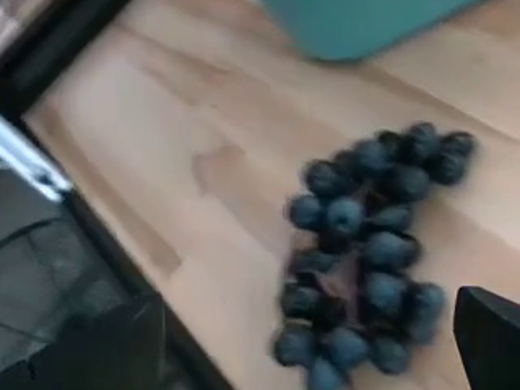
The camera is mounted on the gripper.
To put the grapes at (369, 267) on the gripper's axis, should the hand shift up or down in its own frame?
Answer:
You'd move down.
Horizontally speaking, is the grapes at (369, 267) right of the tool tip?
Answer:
yes
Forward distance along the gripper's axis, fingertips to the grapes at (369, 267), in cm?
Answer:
That'd be 11.3 cm.
